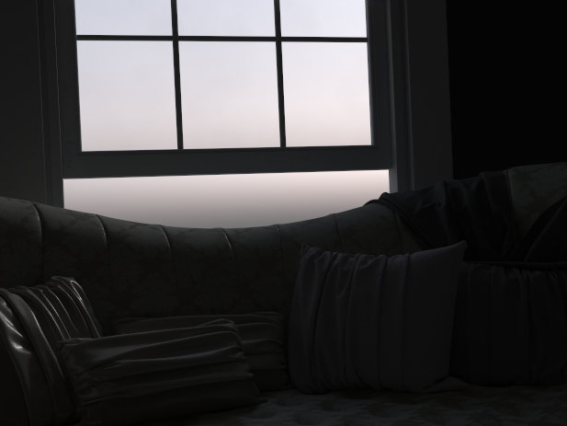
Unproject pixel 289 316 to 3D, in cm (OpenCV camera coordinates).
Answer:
(2, 34, 267)

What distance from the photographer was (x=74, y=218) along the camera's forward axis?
2.65m

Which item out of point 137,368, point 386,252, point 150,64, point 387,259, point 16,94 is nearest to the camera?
point 137,368

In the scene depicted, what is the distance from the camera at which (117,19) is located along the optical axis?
3.27m

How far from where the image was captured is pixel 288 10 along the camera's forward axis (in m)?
3.43

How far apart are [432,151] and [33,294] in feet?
6.01

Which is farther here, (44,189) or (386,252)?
(44,189)

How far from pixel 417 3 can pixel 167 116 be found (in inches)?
45.1

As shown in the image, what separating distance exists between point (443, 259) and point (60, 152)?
153 centimetres

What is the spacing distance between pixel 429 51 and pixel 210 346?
178 centimetres

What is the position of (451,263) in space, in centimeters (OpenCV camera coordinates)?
(51, 15, 248)

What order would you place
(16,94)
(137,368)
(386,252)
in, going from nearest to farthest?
(137,368) → (386,252) → (16,94)

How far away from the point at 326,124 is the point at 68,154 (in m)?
1.07

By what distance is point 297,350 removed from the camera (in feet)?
8.32

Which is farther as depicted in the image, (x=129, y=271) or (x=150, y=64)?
(x=150, y=64)

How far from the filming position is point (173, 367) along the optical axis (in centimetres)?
212

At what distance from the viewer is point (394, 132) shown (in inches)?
136

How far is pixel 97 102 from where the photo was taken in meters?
3.24

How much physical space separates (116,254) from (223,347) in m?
0.55

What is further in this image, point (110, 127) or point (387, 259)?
point (110, 127)

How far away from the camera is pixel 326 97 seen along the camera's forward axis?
3.46 meters

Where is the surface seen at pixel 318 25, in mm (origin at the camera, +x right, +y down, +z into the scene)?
(146, -787, 3460)

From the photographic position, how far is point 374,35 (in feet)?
11.4
